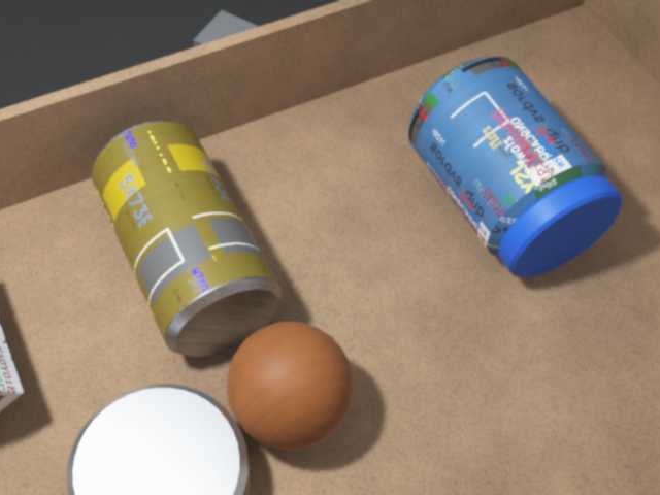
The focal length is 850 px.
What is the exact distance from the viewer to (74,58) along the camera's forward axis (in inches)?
22.93

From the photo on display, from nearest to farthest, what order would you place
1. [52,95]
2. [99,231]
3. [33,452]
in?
[33,452], [52,95], [99,231]

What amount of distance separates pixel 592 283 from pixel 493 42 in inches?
7.92

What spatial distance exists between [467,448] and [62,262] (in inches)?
9.90

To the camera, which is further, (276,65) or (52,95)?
(276,65)

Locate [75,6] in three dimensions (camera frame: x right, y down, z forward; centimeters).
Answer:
(-18.5, -17.5, 61.0)

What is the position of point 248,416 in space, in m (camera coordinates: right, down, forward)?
(-0.039, 0.080, 0.400)

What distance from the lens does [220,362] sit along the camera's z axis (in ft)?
1.513

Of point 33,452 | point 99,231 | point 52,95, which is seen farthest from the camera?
point 99,231

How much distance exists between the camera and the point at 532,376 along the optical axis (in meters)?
0.468

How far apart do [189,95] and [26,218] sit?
0.404ft

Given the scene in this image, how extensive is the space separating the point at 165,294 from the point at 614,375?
24.8cm

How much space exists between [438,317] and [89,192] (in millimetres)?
226

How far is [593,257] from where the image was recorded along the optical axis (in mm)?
513

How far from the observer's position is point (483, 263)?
0.506 meters

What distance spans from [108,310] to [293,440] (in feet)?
0.465

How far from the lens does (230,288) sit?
1.357ft

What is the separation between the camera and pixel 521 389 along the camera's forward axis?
1.521ft

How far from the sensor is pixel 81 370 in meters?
0.454

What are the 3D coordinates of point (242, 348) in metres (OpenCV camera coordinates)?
(-0.043, 0.049, 0.413)

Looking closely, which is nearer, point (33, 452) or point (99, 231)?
point (33, 452)

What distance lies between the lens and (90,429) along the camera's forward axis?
0.400 metres

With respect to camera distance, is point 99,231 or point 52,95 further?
point 99,231
